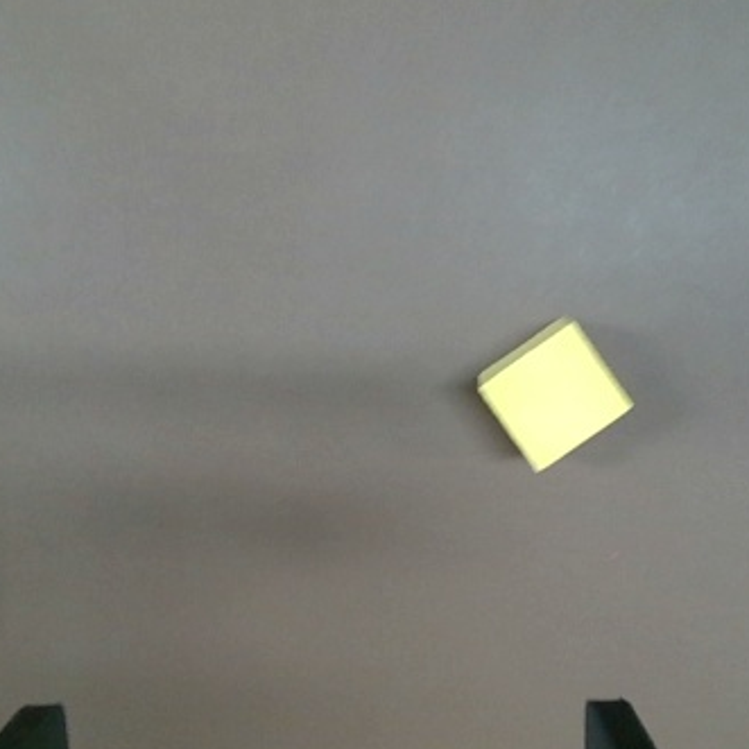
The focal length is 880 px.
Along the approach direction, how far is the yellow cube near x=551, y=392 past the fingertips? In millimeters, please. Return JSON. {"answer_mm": 337}
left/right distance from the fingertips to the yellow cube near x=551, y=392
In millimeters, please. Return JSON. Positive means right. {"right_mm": 106}
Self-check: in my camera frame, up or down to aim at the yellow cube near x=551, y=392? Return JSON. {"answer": "up"}
